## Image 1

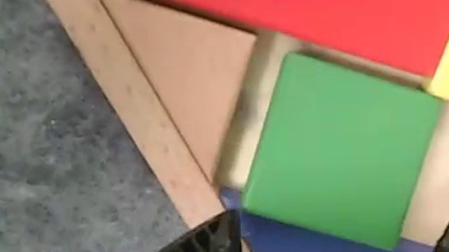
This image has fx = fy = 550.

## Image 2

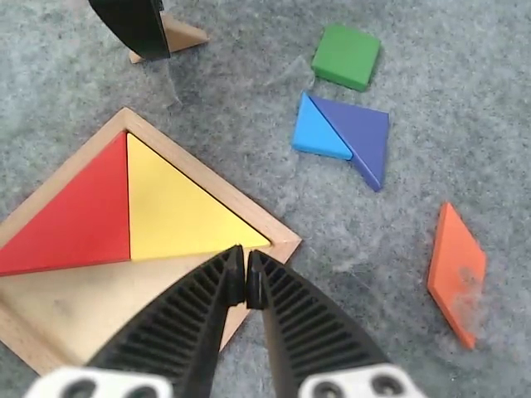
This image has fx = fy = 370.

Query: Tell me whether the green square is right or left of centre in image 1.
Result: right
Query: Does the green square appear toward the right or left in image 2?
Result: right
